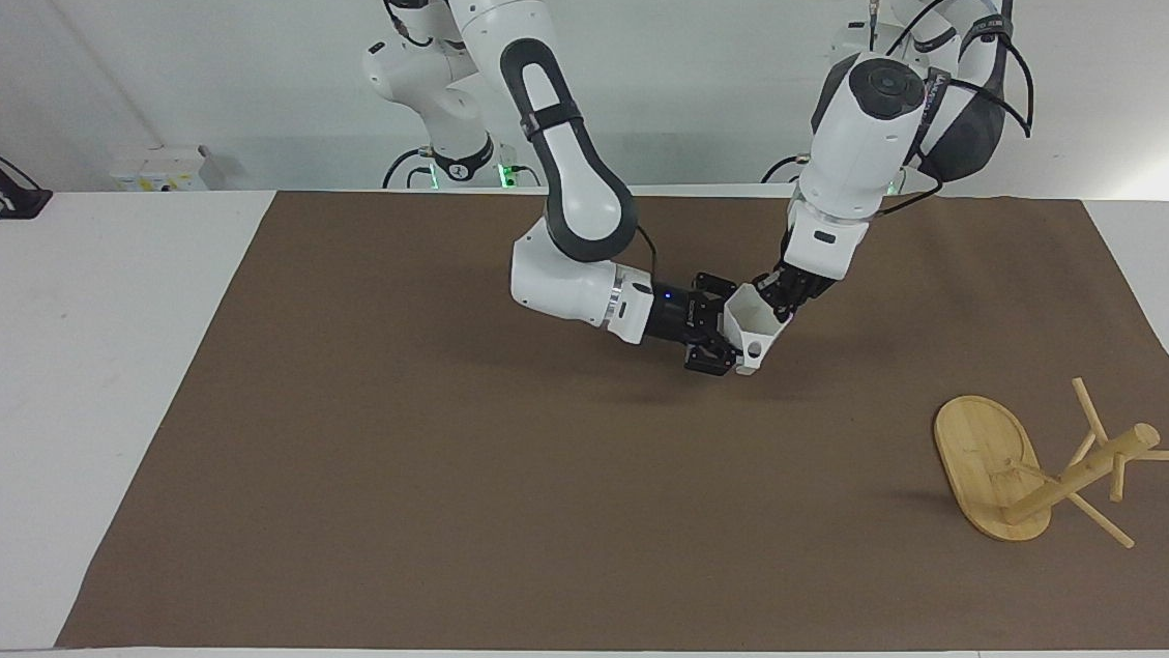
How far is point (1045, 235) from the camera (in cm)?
120.3
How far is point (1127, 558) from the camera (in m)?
0.86
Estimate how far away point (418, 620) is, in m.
0.80
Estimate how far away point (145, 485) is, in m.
0.89
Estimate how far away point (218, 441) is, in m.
0.93
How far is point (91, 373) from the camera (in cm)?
99.0
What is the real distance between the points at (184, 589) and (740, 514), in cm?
72.5
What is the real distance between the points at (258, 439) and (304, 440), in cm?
6.8
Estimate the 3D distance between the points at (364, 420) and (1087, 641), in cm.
101.9
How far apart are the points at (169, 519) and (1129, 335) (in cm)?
148.8
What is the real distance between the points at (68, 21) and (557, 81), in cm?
161.7
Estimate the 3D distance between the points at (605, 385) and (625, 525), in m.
0.22
